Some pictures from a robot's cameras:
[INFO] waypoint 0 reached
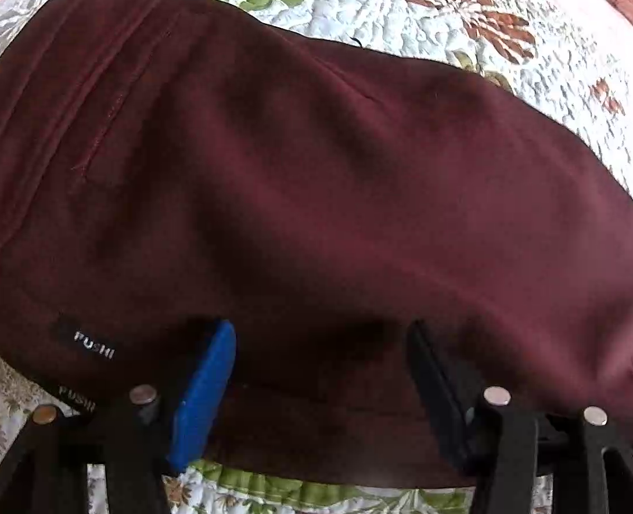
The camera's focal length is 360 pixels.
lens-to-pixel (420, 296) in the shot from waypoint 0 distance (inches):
5.0
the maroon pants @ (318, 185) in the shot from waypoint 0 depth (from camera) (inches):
5.2
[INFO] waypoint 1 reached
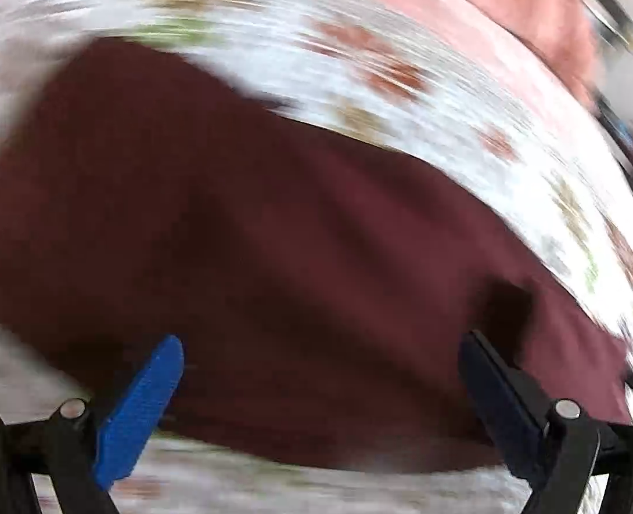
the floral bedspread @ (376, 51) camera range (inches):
14.4
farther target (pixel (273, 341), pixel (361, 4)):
pixel (361, 4)
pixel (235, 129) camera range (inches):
8.4
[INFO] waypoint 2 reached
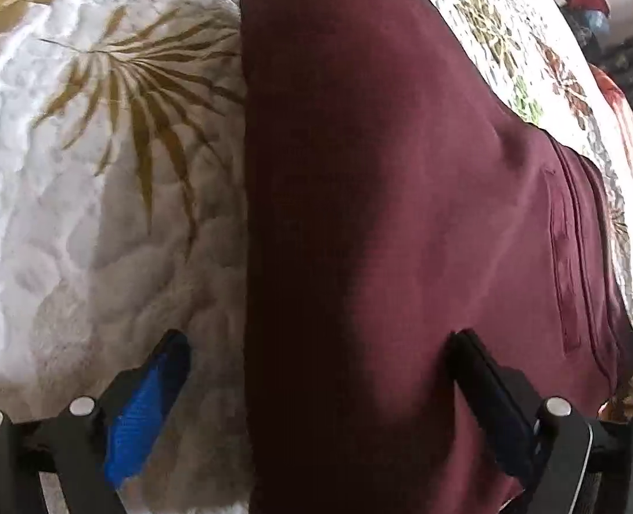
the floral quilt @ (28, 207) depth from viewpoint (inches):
3.3
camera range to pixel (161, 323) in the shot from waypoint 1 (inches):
6.0
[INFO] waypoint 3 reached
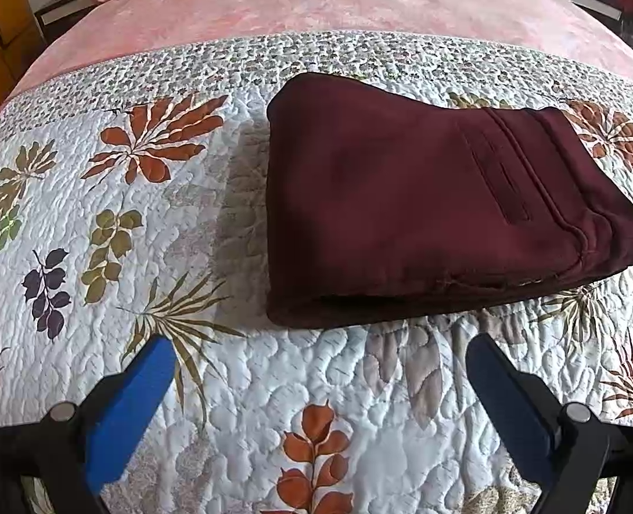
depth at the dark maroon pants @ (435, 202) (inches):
8.6
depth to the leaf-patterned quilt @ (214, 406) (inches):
8.4
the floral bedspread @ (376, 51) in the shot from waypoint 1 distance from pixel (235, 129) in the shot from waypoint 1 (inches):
9.9
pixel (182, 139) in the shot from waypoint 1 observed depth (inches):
7.6
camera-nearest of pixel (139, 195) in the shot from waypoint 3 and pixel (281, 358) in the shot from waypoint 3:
pixel (281, 358) in the shot from waypoint 3
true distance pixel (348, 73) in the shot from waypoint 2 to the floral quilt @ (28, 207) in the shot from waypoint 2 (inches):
4.2
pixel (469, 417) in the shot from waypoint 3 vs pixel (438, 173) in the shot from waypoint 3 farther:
pixel (438, 173) in the shot from waypoint 3
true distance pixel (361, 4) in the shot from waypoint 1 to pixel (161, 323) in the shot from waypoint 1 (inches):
20.0
